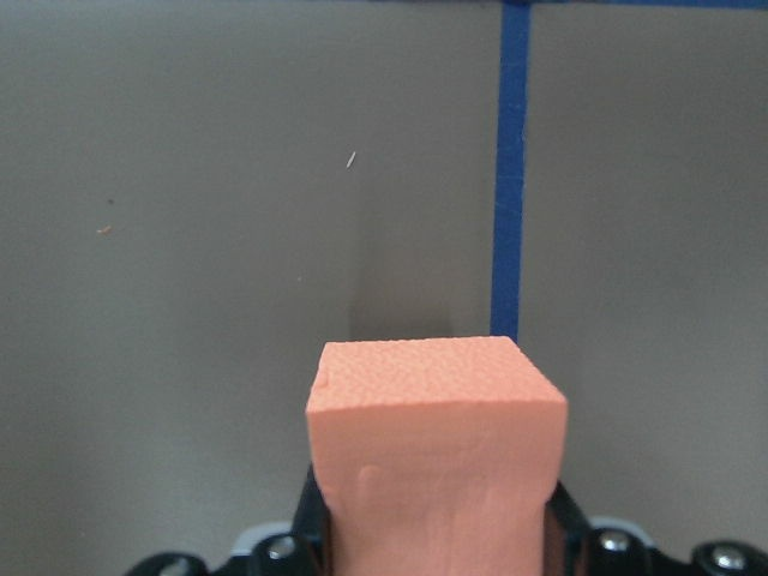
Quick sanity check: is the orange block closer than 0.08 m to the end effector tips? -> Yes
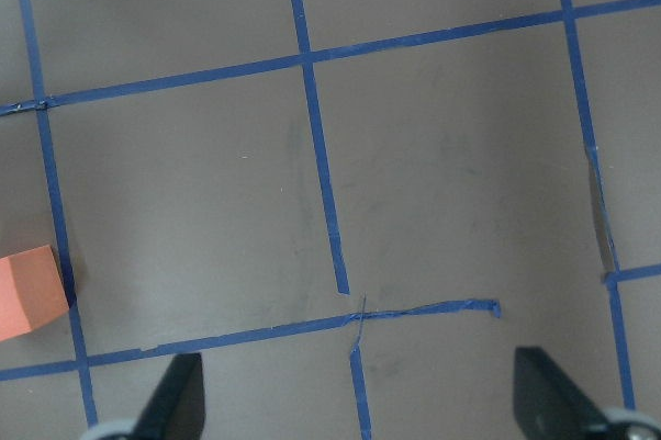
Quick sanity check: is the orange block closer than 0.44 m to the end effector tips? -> Yes
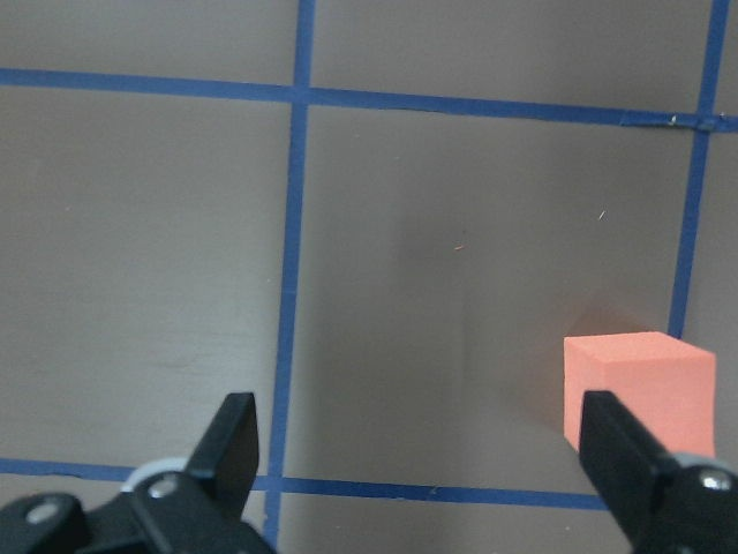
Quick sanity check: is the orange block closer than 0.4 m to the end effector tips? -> Yes
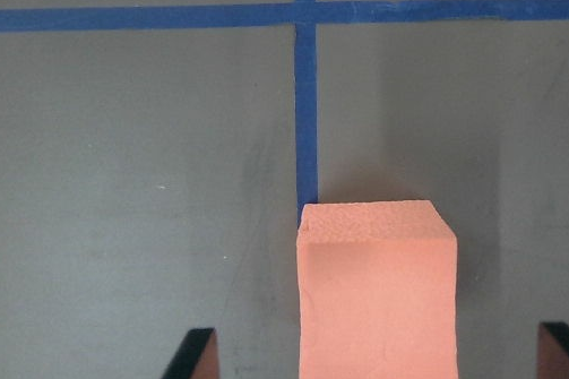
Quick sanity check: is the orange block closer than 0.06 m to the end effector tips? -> Yes
